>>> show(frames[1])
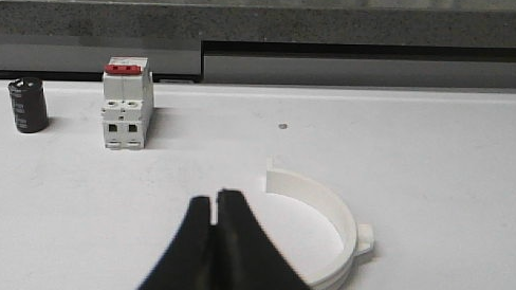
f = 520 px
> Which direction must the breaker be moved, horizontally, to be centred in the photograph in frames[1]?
Right
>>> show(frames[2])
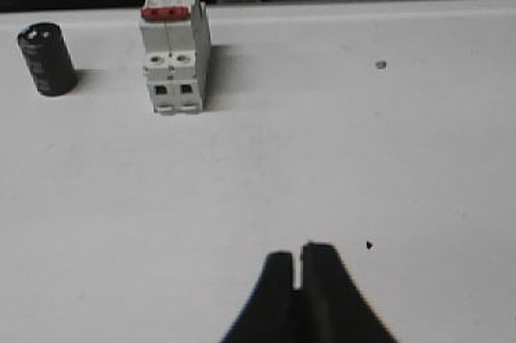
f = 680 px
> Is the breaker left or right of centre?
Left
